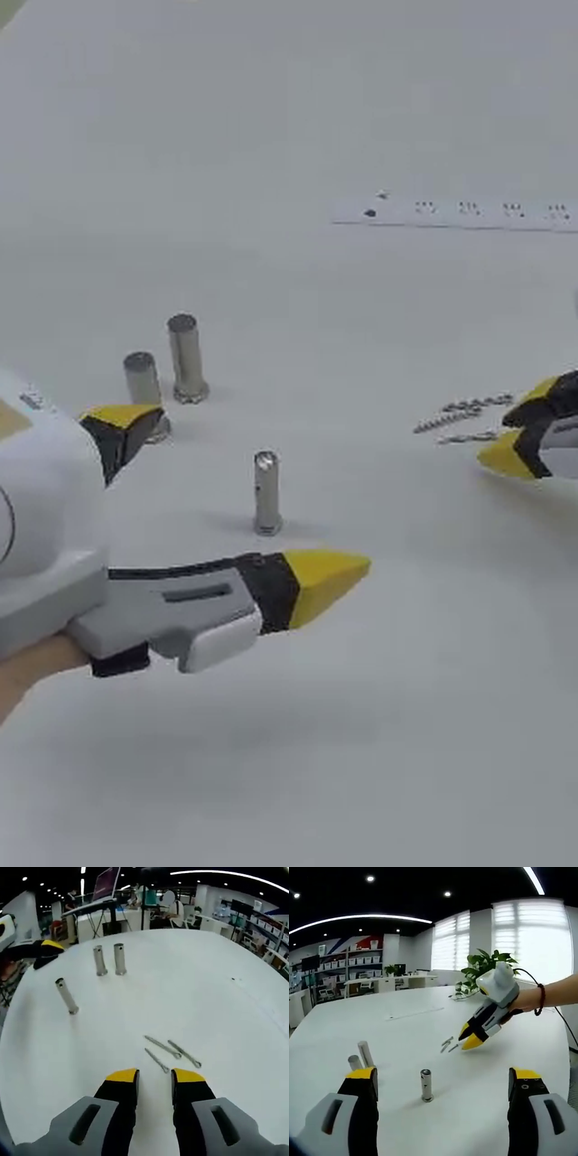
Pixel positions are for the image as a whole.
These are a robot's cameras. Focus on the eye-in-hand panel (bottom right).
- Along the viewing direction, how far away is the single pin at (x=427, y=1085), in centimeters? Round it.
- About 15 centimeters
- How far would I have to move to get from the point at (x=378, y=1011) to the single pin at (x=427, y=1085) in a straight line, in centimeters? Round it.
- About 49 centimeters
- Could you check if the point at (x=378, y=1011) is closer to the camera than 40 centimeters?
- Nope
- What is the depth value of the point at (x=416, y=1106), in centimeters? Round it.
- About 15 centimeters
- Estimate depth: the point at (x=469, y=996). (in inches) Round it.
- About 34 inches
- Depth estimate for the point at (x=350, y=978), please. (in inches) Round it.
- About 161 inches
